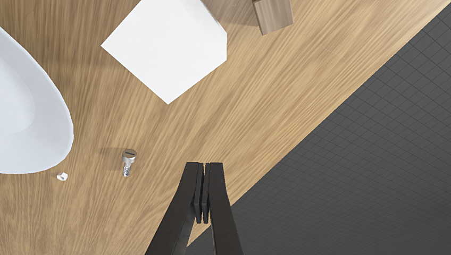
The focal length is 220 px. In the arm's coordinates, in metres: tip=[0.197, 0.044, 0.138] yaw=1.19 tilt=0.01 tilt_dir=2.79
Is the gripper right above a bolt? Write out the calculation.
Bolt: at (128, 160)
Spot straight below the gripper: (214, 80)
Error right in the image: about -0.095 m
Error up in the image: about -0.091 m
Image right, in the arm's axes = (cos(yaw), sin(yaw)) = (cos(1.19), sin(1.19)) = (0.372, 0.928)
Image up, in the arm's axes = (-sin(yaw), cos(yaw)) = (-0.928, 0.372)
Move = error right * image right + error up * image up = -0.095 * (0.372, 0.928) + (-0.091) * (-0.928, 0.372) = (0.049, -0.122) m
New position = tip + move = (0.197, 0.044) + (0.049, -0.122) = (0.246, -0.078) m
Distance to move = sqrt(0.049^2 + (-0.122)^2) = 0.131 m
Lined up (within 0.02 m)? 0.131 >= 0.02, so no
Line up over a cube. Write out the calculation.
Cube: at (169, 44)
Spot straight below the gripper: (214, 80)
Error right in the image: about -0.022 m
Error up in the image: about 0.048 m
Image right, in the arm's axes = (cos(yaw), sin(yaw)) = (cos(1.19), sin(1.19)) = (0.372, 0.928)
Image up, in the arm's axes = (-sin(yaw), cos(yaw)) = (-0.928, 0.372)
Move = error right * image right + error up * image up = -0.022 * (0.372, 0.928) + 0.048 * (-0.928, 0.372) = (-0.053, -0.003) m
New position = tip + move = (0.197, 0.044) + (-0.053, -0.003) = (0.144, 0.041) m
Distance to move = sqrt((-0.053)^2 + (-0.003)^2) = 0.053 m
Lined up already (within 0.02 m)? 0.053 >= 0.02, so no
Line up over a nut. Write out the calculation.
Nut: at (62, 176)
Spot straight below the gripper: (214, 80)
Error right in the image: about -0.193 m
Error up in the image: about -0.135 m
Image right, in the arm's axes = (cos(yaw), sin(yaw)) = (cos(1.19), sin(1.19)) = (0.372, 0.928)
Image up, in the arm's axes = (-sin(yaw), cos(yaw)) = (-0.928, 0.372)
Move = error right * image right + error up * image up = -0.193 * (0.372, 0.928) + (-0.135) * (-0.928, 0.372) = (0.053, -0.229) m
New position = tip + move = (0.197, 0.044) + (0.053, -0.229) = (0.250, -0.185) m
Distance to move = sqrt(0.053^2 + (-0.229)^2) = 0.235 m
Lined up already (within 0.02 m)? 0.235 >= 0.02, so no
